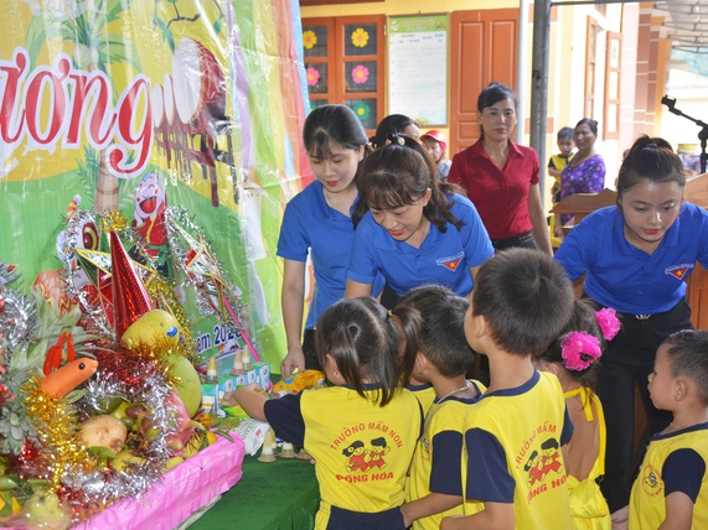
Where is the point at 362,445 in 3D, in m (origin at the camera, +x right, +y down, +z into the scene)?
(0.02, 0.39, 1.63)

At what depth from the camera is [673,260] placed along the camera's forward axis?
2.31 m

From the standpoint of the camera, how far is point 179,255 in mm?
2307

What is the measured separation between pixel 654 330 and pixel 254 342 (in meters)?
1.40

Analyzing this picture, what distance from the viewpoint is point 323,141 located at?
219cm

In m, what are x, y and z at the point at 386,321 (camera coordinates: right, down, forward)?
(0.07, 0.12, 1.66)

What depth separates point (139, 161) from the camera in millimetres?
2210

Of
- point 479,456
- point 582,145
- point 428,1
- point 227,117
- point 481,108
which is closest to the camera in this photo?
point 479,456

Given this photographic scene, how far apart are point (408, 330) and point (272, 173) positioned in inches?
56.8

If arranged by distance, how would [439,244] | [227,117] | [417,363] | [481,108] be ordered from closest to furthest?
1. [417,363]
2. [439,244]
3. [227,117]
4. [481,108]

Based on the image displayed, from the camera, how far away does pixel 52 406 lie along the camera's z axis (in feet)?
4.43

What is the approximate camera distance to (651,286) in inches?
92.1

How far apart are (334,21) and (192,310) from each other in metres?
6.06

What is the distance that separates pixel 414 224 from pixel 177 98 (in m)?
0.92

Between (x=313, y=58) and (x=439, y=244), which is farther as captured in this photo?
(x=313, y=58)

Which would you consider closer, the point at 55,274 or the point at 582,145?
the point at 55,274

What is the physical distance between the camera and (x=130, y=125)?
2.16 meters

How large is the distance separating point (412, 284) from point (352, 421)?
25.6 inches

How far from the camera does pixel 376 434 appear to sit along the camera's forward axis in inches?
64.4

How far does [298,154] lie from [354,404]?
1819mm

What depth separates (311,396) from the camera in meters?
1.66

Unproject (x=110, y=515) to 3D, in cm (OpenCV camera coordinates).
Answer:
(-43, 45, 133)

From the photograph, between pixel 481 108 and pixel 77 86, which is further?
pixel 481 108
